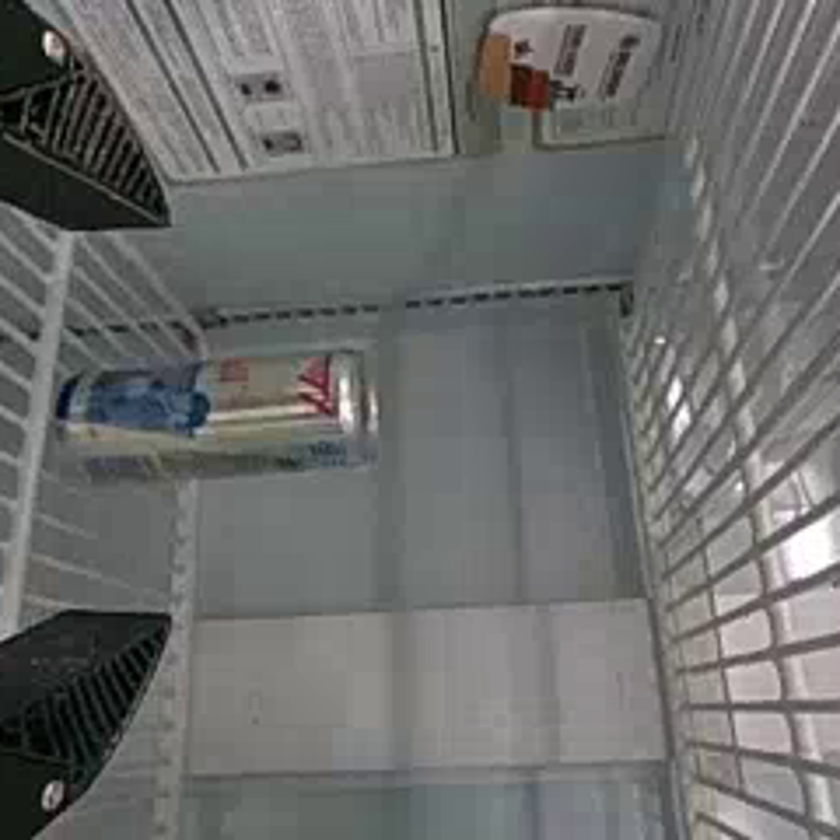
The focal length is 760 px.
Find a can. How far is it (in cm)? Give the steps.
Location: (246, 414)
Opposite edges: (57, 428), (371, 407)
Size in pixels = sqrt((371 - 57)^2 + (428 - 407)^2) = 315 px
Physical size: about 13.3 cm
Depth = focal length * physical size / size in pixels = 760 * 13.3 / 315 = 32.1 cm
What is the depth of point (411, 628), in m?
0.433
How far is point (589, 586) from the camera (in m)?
0.451
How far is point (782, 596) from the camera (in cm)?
24.3
